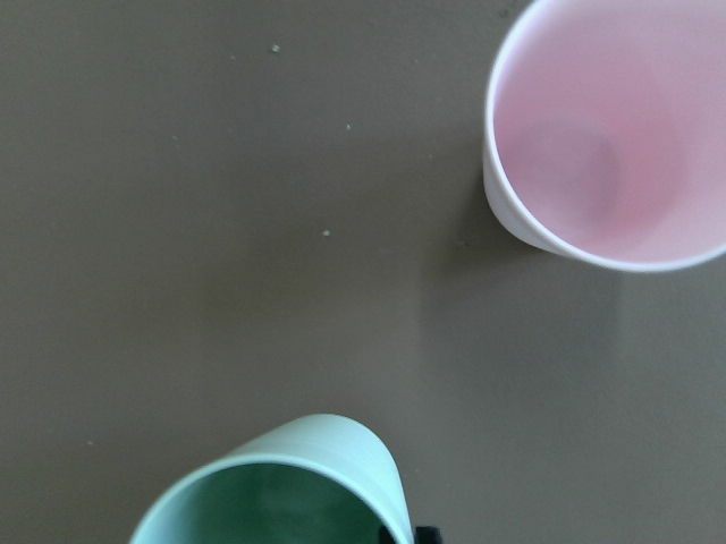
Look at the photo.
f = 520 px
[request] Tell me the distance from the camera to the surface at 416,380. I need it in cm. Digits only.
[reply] 21.4
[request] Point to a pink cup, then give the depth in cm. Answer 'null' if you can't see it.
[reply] 608,136, 20.7 cm
